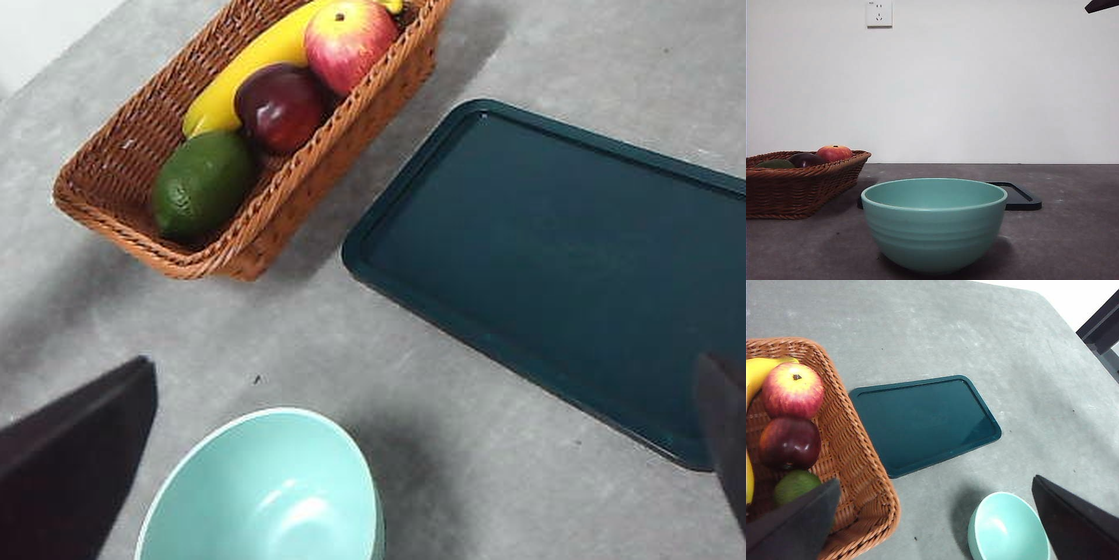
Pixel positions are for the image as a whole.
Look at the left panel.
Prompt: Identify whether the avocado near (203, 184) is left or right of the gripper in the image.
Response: Left.

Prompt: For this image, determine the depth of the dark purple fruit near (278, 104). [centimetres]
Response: It's about 51 centimetres away.

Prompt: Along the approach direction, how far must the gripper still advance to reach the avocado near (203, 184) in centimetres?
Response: Approx. 36 centimetres.

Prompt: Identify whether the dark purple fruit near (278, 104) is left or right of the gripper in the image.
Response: Left, that's it.

